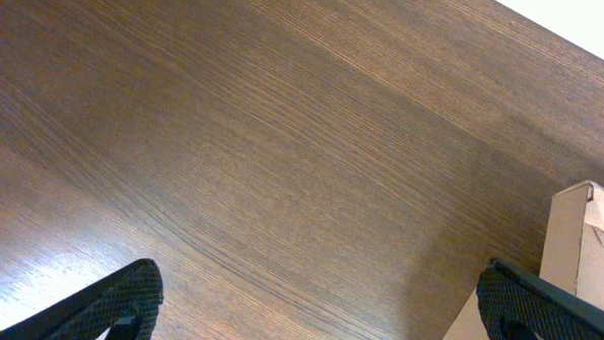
fingertip-to-box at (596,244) lateral offset = right 26 cm
axial distance tip to the box = 18 cm
